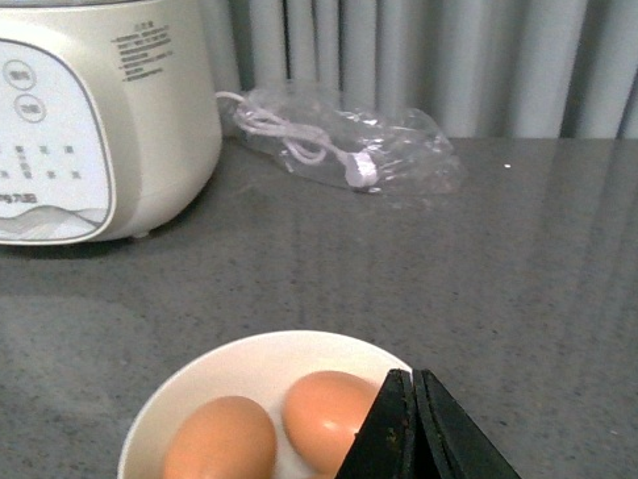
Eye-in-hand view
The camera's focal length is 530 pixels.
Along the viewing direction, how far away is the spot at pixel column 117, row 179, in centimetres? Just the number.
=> 33.9
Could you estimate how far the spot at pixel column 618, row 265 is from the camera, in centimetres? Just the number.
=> 35.7
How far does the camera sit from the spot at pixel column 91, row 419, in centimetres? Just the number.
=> 25.4
